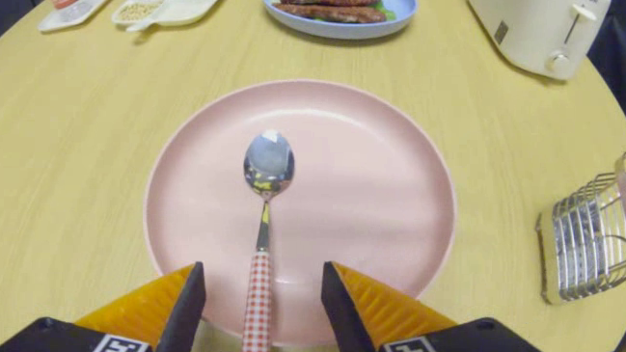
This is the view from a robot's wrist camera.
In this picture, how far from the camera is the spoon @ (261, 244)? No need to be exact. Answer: ~18 cm
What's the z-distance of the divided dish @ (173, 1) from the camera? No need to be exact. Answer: ~32 cm
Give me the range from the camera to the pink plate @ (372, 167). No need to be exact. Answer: ~22 cm
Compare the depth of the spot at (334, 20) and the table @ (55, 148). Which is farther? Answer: The spot at (334, 20)
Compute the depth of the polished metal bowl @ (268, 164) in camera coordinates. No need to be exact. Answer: ~20 cm
